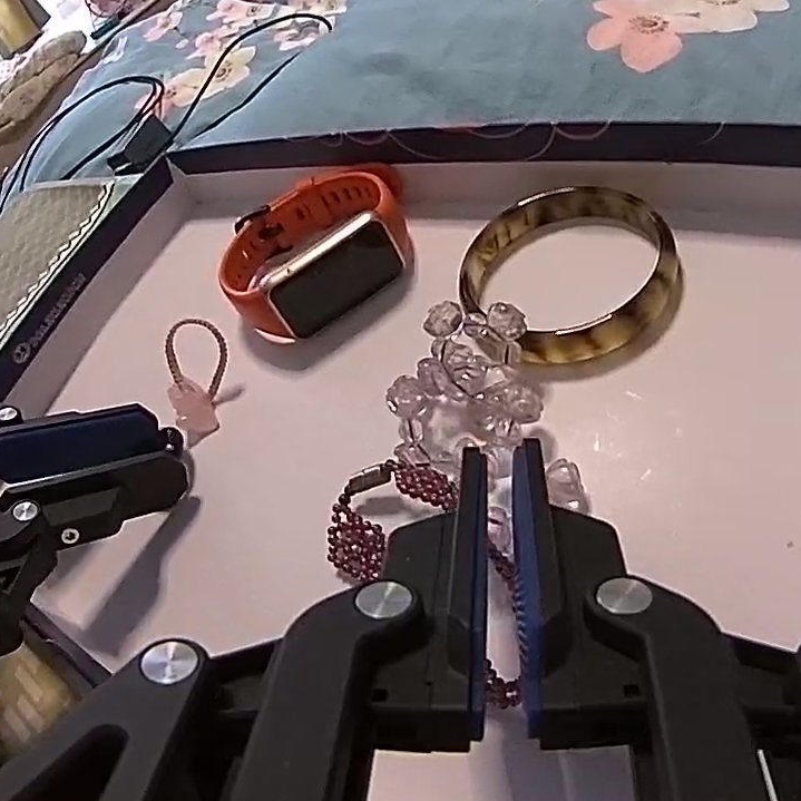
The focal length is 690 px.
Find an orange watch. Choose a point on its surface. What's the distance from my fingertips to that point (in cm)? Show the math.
Where the fingertips would meet: at (494, 488), depth ≈ 12.9 cm
Orange watch: at (303, 259), depth ≈ 20.0 cm
Ahead = object depth − fingertip depth = 20.0 − 12.9 = 7.1 cm
Right of the fingertips ≈ -5.7 cm
Down from the fingertips ≈ -4.9 cm
Straight-line distance = √(ahead² + right² + down²) = √(7.1² + (-5.7)² + (-4.9)²) = 10.3 cm
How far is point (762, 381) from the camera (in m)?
0.15
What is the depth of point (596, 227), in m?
0.21
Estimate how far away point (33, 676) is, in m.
0.15
